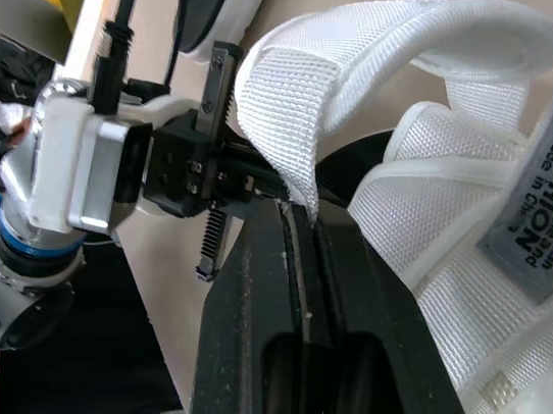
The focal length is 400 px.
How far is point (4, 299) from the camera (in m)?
0.297
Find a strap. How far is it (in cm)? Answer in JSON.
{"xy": [285, 108], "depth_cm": 8.1}
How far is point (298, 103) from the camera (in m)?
0.078
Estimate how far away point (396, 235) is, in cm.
11.9
